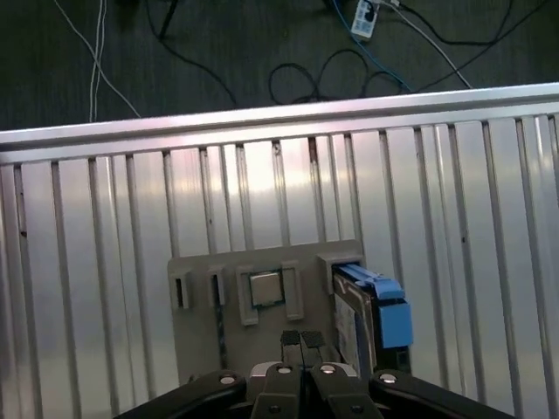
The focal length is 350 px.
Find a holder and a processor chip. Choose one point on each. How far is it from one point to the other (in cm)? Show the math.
Holder: at (201, 367), depth ~ 36.0 cm
Processor chip: at (265, 290), depth ~ 35.8 cm
Gap in the image plane ~ 10.6 cm
Depth gap = 36.0 - 35.8 = 0.2 cm
Total distance = sqrt(gap in the image plane**2 + depth gap**2) = sqrt(10.6**2 + 0.2**2) = 10.6 cm
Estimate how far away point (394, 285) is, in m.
0.219
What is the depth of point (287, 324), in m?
0.364
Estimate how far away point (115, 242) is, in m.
0.371
